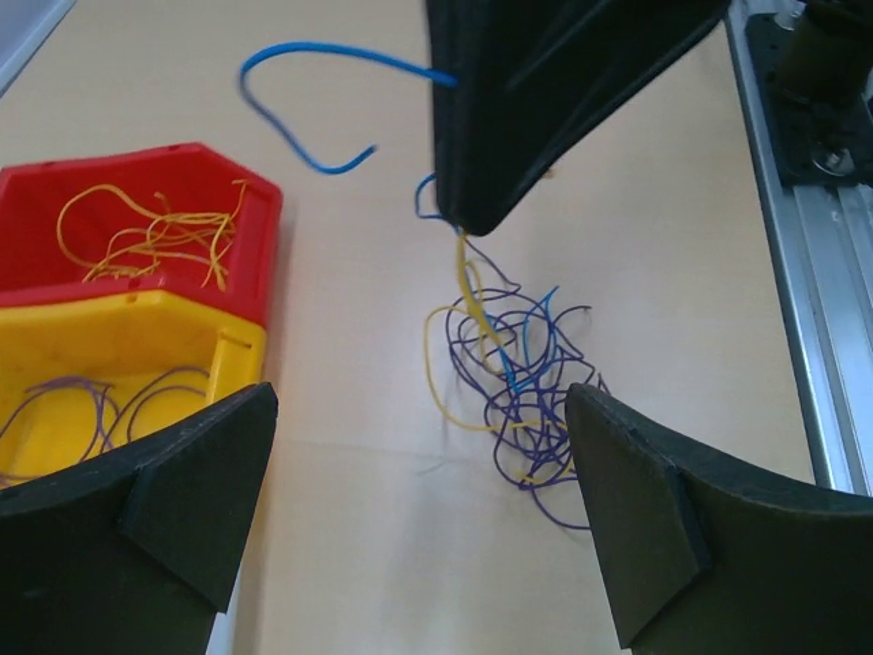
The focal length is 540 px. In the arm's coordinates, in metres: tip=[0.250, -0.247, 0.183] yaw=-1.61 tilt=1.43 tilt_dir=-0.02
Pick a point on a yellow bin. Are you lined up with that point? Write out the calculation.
Yellow bin: at (113, 344)
Where the gripper would land if lowered straight down: (470, 522)
Offset right in the picture ≈ -0.209 m
Offset up in the picture ≈ 0.098 m
Picture right, in the arm's axes = (cos(yaw), sin(yaw)) = (cos(-1.61), sin(-1.61)) = (-0.039, -0.999)
Picture up, in the arm's axes = (-sin(yaw), cos(yaw)) = (0.999, -0.039)
Move = offset right × picture right + offset up × picture up = -0.209 × (-0.039, -0.999) + 0.098 × (0.999, -0.039) = (0.106, 0.205) m
Goal = tip + move = (0.250, -0.247) + (0.106, 0.205) = (0.356, -0.042) m
Distance to move = √(0.106² + 0.205²) = 0.231 m
Lined up (within 0.02 m)? 0.231 ≥ 0.02, so no
